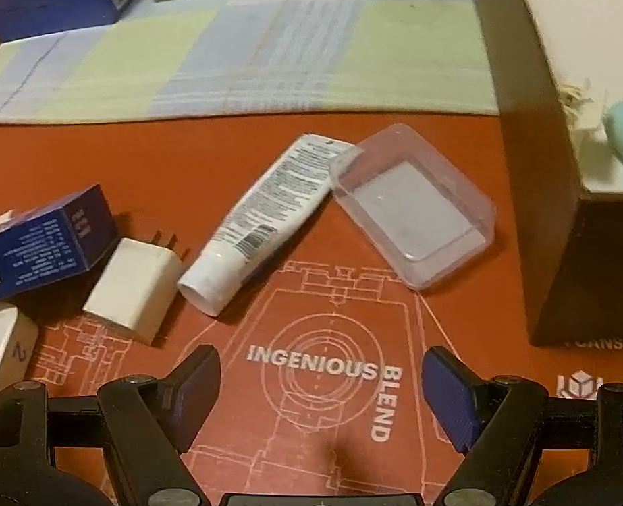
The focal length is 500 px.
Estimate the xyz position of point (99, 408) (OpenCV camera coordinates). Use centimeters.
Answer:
(-4.0, 2.9, 8.6)

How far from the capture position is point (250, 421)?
9.39 inches

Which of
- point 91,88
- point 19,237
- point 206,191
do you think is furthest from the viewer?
point 91,88

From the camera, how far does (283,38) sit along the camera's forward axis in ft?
1.303

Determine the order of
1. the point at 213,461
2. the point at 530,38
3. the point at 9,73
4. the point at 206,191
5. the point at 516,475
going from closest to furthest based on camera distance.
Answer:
1. the point at 516,475
2. the point at 530,38
3. the point at 213,461
4. the point at 206,191
5. the point at 9,73

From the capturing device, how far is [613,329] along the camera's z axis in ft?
0.672

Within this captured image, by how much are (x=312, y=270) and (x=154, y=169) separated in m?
0.154

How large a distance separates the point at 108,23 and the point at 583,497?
0.591m

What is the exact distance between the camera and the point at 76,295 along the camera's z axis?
12.00 inches

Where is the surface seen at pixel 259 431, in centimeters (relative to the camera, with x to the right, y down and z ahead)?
(-2.5, 8.7, 23.5)

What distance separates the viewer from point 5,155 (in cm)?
41.8

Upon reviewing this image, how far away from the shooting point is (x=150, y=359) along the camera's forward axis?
0.269 m

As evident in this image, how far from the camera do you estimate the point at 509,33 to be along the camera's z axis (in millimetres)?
219

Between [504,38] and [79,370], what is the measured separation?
1.014ft

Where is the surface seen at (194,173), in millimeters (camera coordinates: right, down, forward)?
(-81, -55, 340)

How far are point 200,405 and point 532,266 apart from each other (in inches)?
6.55

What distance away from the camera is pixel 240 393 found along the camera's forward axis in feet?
0.813

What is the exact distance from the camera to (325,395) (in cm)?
23.8

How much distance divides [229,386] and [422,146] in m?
0.169

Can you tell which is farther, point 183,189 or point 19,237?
point 183,189

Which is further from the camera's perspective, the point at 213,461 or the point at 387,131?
the point at 387,131

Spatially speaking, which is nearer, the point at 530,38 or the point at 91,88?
the point at 530,38

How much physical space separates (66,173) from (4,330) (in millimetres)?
159
